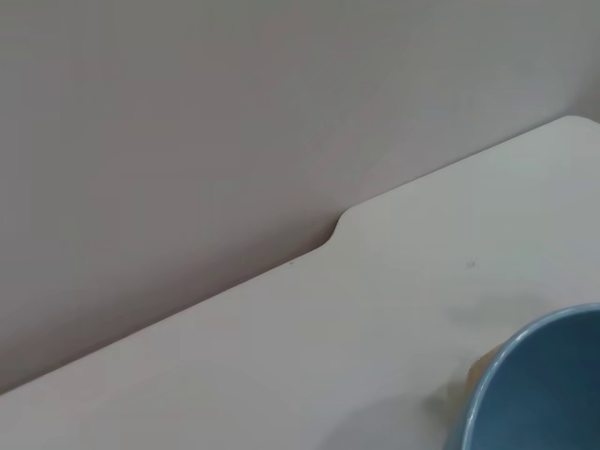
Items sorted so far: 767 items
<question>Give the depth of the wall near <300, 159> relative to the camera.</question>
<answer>Roughly 39.6 centimetres</answer>
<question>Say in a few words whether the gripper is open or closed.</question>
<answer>Can't tell; no jaws clearly visible</answer>
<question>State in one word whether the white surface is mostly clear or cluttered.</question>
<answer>Clear</answer>
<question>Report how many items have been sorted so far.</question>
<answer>So far, 767 items have been sorted.</answer>
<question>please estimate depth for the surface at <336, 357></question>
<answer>Roughly 35.2 centimetres</answer>
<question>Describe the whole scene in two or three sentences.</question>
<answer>A white, flat surface with a stepped, rounded edge runs diagonally across the view against a plain greyish wall. At the lower right, part of a blue, rounded object with a pale rim is visible, with a small tan or beige object partly hidden behind it.</answer>
